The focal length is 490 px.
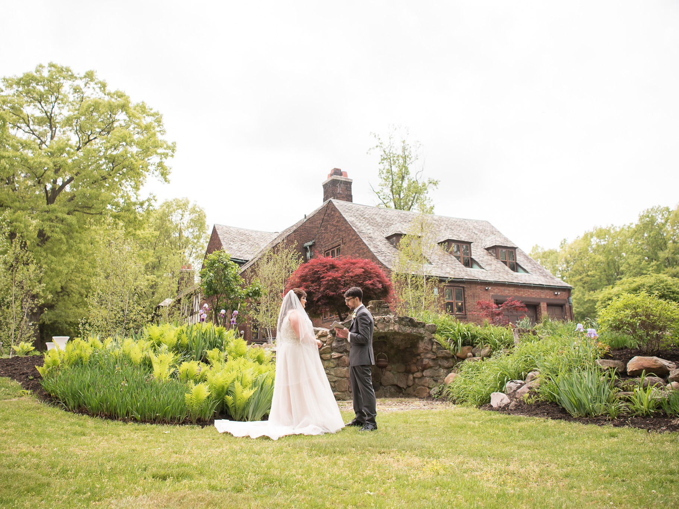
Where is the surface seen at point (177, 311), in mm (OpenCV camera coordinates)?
(-8342, 2917, 25262)

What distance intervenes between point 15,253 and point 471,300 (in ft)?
62.0

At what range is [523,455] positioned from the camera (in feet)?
16.4

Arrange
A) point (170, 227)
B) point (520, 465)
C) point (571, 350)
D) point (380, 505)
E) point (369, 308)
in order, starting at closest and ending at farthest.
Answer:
point (380, 505) → point (520, 465) → point (571, 350) → point (369, 308) → point (170, 227)

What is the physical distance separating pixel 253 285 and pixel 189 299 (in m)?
11.4

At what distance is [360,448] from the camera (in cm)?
515

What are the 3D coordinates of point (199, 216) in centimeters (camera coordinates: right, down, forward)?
(-1094, -298, 3825)

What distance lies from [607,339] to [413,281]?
10269mm

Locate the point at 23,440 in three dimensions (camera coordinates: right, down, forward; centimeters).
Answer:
(-331, 195, 512)

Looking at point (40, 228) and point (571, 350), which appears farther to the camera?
point (40, 228)

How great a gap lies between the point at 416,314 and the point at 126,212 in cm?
1452

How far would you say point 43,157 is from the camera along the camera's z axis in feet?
63.4

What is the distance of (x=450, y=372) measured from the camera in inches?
469

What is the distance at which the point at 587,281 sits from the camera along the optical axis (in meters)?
46.7

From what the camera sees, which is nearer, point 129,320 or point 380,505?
point 380,505

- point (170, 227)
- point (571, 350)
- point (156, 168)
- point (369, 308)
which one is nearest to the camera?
point (571, 350)

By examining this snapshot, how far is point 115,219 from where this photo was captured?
22.1m

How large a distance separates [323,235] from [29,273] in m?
14.0

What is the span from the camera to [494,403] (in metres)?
8.61

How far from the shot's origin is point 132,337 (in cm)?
1078

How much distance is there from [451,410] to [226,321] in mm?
11547

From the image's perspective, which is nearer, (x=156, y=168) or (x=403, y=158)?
(x=156, y=168)

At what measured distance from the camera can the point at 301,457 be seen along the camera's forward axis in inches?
187
